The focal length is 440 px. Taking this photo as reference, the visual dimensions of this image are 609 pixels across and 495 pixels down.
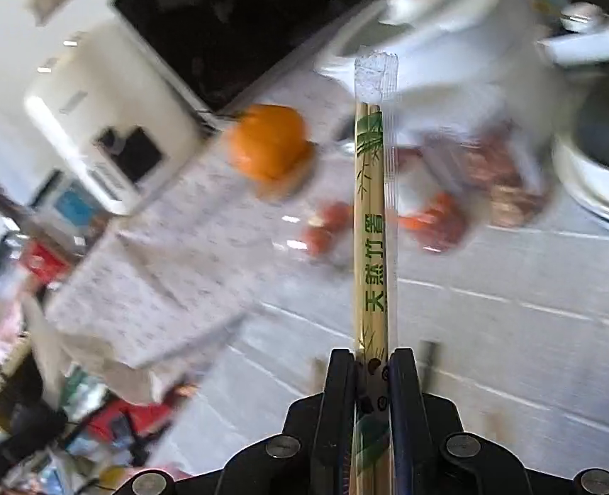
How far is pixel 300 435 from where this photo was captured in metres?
0.08

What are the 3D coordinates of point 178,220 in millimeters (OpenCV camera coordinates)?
(-212, -45, 710)

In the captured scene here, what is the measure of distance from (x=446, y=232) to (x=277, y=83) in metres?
0.37

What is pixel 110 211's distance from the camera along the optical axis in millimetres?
742

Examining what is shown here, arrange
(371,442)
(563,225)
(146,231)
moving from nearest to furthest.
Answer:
(371,442)
(563,225)
(146,231)

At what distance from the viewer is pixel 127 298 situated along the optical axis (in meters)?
0.77

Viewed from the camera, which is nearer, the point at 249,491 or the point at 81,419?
the point at 249,491

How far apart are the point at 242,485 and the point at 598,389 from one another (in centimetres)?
25.9

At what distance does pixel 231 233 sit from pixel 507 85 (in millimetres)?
518

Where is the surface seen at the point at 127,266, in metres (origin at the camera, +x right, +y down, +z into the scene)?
(-0.319, 0.033, 0.741)

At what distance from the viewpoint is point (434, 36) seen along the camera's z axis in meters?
0.31

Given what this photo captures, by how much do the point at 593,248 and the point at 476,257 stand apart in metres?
0.11

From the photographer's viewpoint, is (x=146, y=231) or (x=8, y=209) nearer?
(x=146, y=231)

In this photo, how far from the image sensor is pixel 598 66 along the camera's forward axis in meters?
0.31

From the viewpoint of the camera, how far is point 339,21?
55.7 centimetres

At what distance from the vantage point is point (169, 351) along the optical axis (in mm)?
808

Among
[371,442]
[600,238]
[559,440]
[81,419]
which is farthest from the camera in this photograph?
[81,419]

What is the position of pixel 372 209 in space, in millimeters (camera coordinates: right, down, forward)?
(22, -12, 138)

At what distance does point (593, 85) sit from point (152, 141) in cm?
61.3

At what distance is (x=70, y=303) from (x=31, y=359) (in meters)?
0.38

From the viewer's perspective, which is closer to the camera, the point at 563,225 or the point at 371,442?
the point at 371,442

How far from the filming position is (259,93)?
24.41 inches

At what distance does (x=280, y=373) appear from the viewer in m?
0.45
